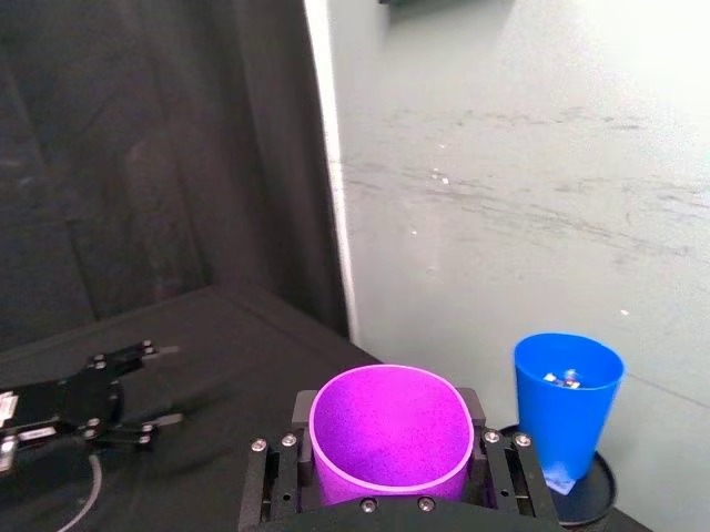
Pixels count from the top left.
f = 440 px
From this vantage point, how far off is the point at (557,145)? 0.59 m.
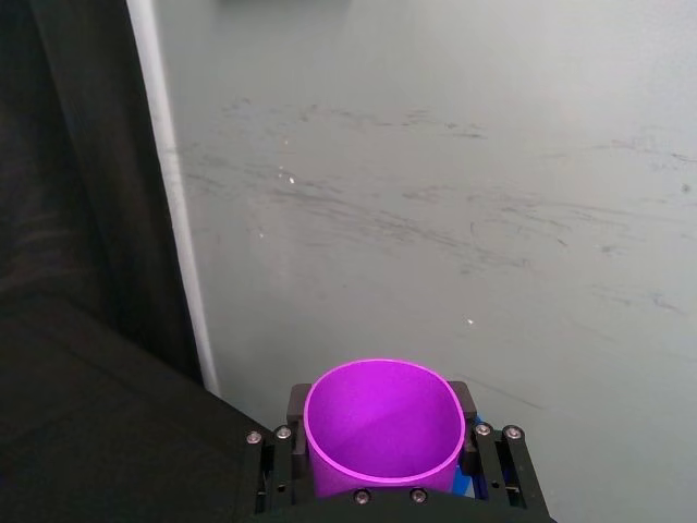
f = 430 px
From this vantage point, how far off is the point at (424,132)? 0.52 m.
